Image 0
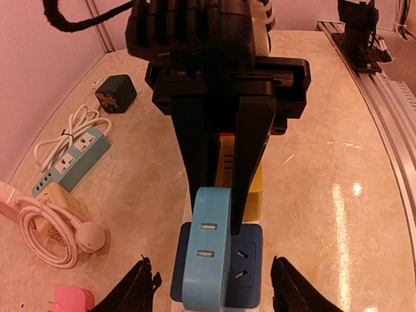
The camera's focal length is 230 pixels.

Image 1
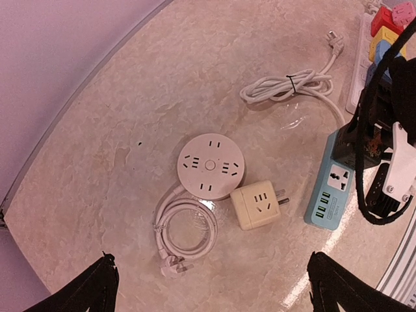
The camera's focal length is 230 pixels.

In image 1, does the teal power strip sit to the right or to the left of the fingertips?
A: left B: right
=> B
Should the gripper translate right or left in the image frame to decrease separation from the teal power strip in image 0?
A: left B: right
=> A
